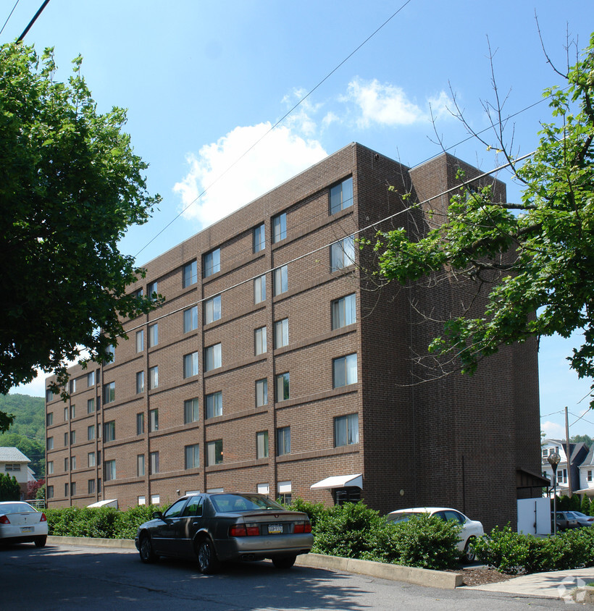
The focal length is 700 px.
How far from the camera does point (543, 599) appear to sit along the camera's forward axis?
971 cm

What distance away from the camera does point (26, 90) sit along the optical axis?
50.6 ft

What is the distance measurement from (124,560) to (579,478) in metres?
72.8

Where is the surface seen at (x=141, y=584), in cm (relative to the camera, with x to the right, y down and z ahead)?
(-252, 452, 1141)

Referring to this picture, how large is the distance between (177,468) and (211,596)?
2982 centimetres

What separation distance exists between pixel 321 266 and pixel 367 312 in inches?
133

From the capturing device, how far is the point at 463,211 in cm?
1384

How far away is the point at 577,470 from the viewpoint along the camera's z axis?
78.1m

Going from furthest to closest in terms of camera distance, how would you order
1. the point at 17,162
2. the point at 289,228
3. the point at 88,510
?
the point at 289,228 > the point at 88,510 > the point at 17,162

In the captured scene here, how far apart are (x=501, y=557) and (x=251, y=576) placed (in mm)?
4395

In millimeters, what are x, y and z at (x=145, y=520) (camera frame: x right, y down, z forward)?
(-4514, 6410, 20953)

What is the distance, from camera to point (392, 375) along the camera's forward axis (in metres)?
28.6

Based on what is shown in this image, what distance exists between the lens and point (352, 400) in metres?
27.8

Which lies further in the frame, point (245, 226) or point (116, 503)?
point (116, 503)

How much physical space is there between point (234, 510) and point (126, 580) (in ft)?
6.99

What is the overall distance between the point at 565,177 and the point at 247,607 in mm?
8386

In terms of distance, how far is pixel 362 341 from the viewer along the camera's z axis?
27.8 m

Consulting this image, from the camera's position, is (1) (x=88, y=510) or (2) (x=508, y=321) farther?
(1) (x=88, y=510)

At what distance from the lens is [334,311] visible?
29.4m

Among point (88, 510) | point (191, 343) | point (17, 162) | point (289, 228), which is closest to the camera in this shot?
point (17, 162)

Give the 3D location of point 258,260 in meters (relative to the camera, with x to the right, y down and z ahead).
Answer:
(-1.83, -2.14, 33.88)

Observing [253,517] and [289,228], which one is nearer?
[253,517]

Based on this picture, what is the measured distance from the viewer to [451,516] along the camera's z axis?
18.6m
